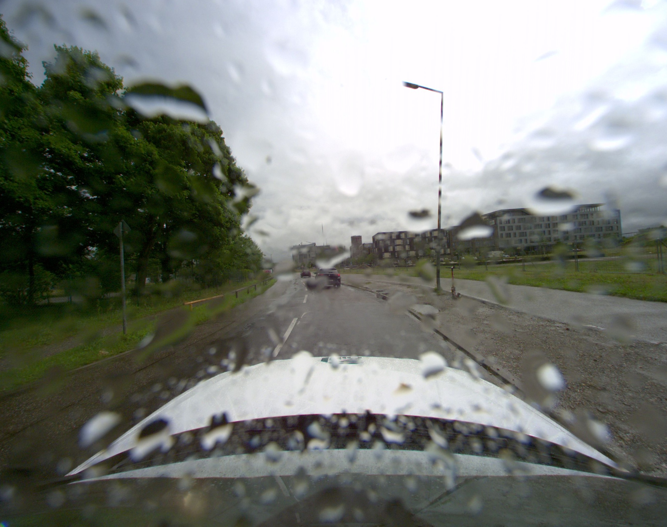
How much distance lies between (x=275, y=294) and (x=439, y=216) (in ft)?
34.7

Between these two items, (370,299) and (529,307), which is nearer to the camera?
(529,307)

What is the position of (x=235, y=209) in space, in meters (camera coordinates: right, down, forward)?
(-7.79, -3.96, 18.90)

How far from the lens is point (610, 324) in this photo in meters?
4.59

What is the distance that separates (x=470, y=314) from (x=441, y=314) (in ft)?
2.43

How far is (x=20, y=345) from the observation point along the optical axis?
612 centimetres

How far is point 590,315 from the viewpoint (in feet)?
17.6

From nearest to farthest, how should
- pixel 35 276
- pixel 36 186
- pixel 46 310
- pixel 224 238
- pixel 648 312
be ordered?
pixel 648 312 → pixel 36 186 → pixel 224 238 → pixel 46 310 → pixel 35 276

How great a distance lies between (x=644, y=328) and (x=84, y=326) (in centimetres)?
1366

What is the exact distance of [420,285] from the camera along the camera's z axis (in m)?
14.8

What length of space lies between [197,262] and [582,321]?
107 feet

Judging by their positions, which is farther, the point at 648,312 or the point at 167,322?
the point at 167,322

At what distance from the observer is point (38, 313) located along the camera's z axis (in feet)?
47.9

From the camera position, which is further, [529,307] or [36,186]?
[36,186]

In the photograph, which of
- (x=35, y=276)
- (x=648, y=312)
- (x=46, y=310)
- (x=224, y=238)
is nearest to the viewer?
(x=648, y=312)

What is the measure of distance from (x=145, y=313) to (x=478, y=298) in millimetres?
13228

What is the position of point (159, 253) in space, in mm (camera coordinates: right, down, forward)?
(-18855, -848, 26275)

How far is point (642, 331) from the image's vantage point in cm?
413

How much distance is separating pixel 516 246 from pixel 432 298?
12.4 meters

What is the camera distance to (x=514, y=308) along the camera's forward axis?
684 cm

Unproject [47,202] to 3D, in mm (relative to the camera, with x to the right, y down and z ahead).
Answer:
(-11086, -2241, 9505)

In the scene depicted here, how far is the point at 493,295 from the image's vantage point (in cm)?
876

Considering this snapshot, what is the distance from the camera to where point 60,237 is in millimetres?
16279
